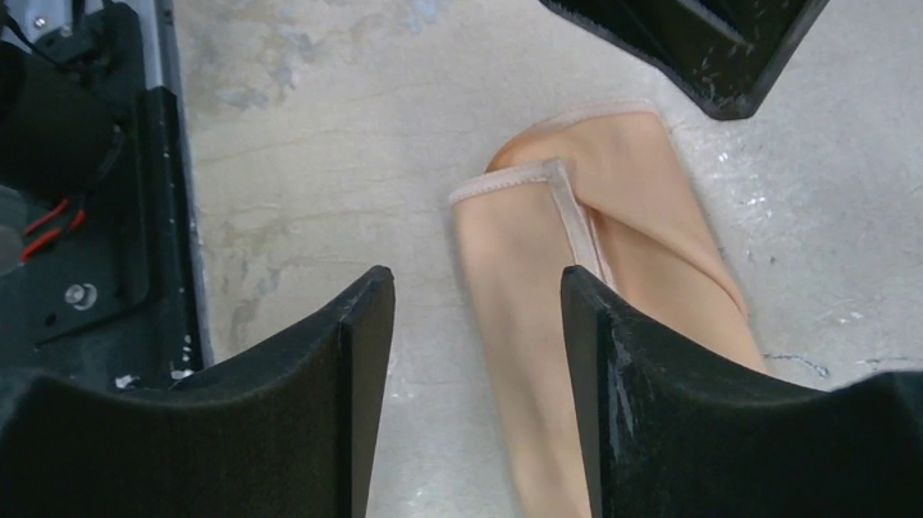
The side of the gripper that the cloth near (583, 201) is on is the right.
The forward distance from the fingertips along the gripper's axis to the cloth is 5.7cm.
